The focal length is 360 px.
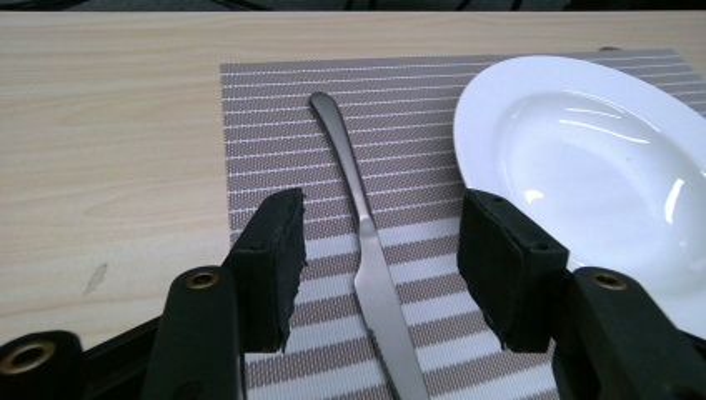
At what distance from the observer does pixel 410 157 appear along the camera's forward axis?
0.806 feet

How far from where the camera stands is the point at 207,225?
199 millimetres

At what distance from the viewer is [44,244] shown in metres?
0.181

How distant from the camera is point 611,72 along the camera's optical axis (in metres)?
0.274

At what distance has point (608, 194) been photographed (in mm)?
246

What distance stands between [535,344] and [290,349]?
125 millimetres

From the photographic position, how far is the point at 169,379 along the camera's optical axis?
0.160 feet

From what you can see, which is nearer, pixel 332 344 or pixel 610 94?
pixel 332 344

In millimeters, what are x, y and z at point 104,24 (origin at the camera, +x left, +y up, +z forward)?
(189, 133, 271)

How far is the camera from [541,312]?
0.075m

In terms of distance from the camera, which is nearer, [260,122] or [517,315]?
[517,315]

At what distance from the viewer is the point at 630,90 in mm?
270

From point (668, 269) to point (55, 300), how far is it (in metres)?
0.332

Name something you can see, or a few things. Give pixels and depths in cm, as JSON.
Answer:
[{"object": "table knife", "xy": [363, 229], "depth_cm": 21.0}, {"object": "striped placemat", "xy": [267, 107], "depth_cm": 25.1}, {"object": "white plate", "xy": [600, 167], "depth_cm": 25.8}]

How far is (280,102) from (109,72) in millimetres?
119

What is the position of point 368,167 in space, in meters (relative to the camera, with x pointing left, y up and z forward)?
(-0.010, 0.021, 0.236)

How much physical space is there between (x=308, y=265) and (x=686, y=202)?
0.255 metres

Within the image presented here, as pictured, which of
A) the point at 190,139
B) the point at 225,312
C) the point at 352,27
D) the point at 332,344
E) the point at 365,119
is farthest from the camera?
the point at 352,27
